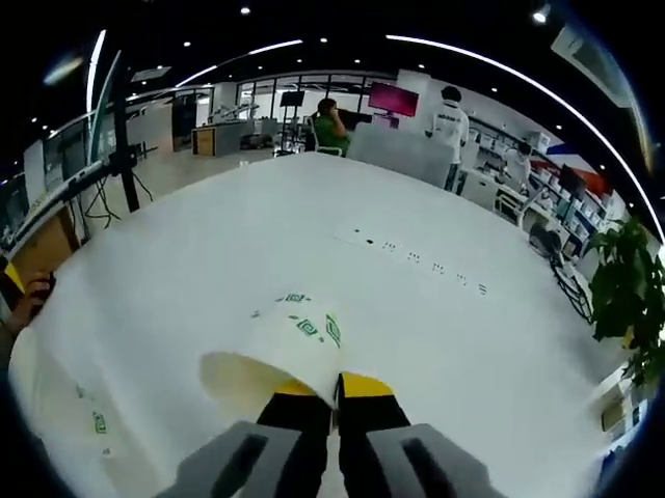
Guess how far pixel [180, 169] is from the lens. Use cm.

297 cm

distance camera pixel [191, 126]
Use cm.

385 cm

what depth is pixel [280, 117] at
Use cm.

438 cm

Pixel [429, 119] is how far from the camera? Use cm.

164 cm

please estimate depth for pixel [388, 320]
Use cm.

23 cm

From where this photo was taken, how far away is pixel [288, 116]? Use cm.

405 cm

camera to pixel [206, 113] distance pls
Use cm.

392 cm

Estimate, in the real 3D scene, the distance from pixel [180, 169] to pixel [206, 113]. Use cm.

244 cm

